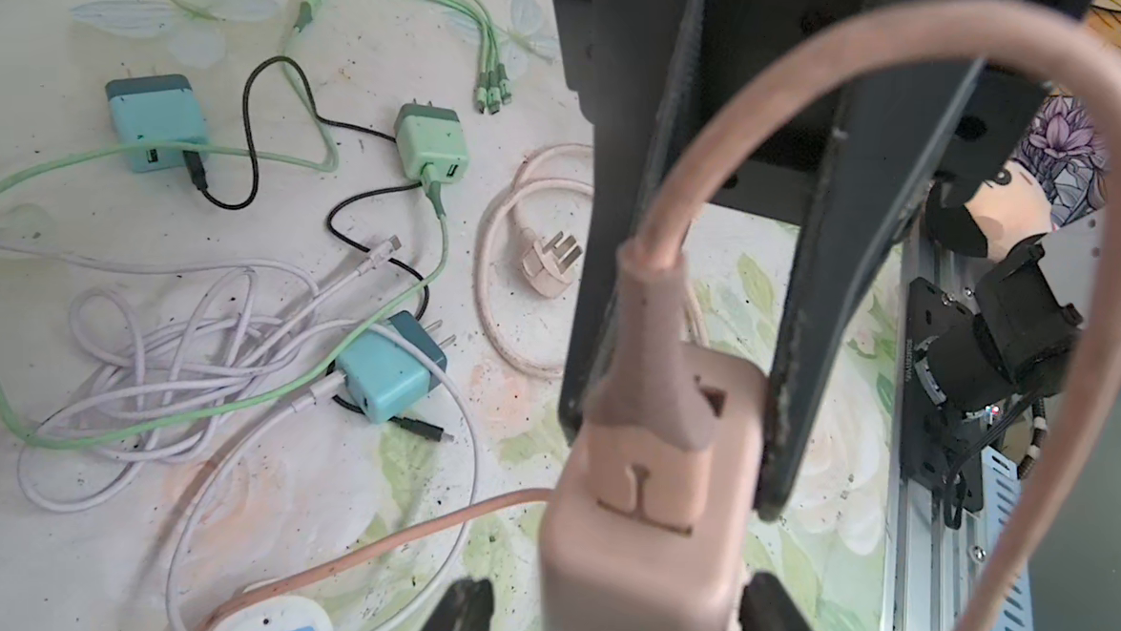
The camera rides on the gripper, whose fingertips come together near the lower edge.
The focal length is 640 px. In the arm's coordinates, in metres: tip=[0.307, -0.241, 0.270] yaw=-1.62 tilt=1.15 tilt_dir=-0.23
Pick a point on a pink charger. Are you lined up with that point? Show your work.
Pink charger: at (635, 611)
Where the gripper would land, going straight down: (611, 622)
Offset right in the picture ≈ -0.004 m
Offset up in the picture ≈ -0.002 m
Picture right, in the arm's axes = (cos(yaw), sin(yaw)) = (cos(-1.62), sin(-1.62)) = (-0.049, -0.999)
Picture up, in the arm's axes = (-sin(yaw), cos(yaw)) = (0.999, -0.049)
Move = offset right * picture right + offset up * picture up = -0.004 * (-0.049, -0.999) + (-0.002) * (0.999, -0.049) = (-0.002, 0.004) m
Goal = tip + move = (0.307, -0.241) + (-0.002, 0.004) = (0.305, -0.237) m
Length of the move = sqrt((-0.002)^2 + 0.004^2) = 0.004 m
Lined up (within 0.02 m)? 0.004 < 0.02, so yes
